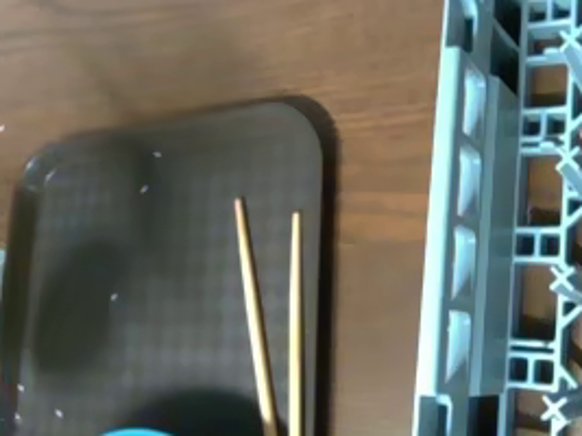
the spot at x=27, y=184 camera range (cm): 62.1
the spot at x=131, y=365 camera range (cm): 52.5
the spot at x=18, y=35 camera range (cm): 68.4
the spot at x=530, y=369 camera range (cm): 35.2
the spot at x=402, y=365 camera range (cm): 40.9
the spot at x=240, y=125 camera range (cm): 50.8
